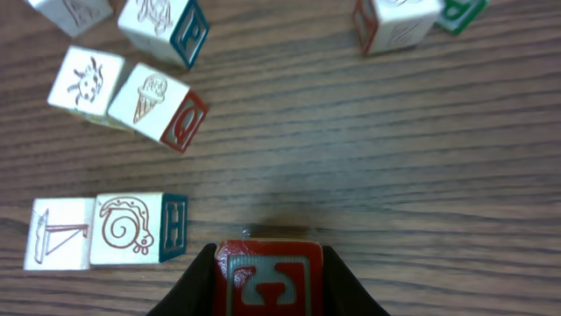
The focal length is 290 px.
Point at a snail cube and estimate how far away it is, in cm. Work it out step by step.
Position in the image: (138, 236)
Edges: (138, 193), (139, 263)
Apparent size = sqrt((139 - 138)^2 + (263 - 193)^2) = 70 px
Real size ≈ 2.9 cm
Distance from the camera = focal length * real size / apparent size = 290 * 2.9 / 70 = 12.0 cm
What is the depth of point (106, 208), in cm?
12.2
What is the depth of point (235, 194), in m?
0.151
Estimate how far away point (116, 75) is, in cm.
13.5
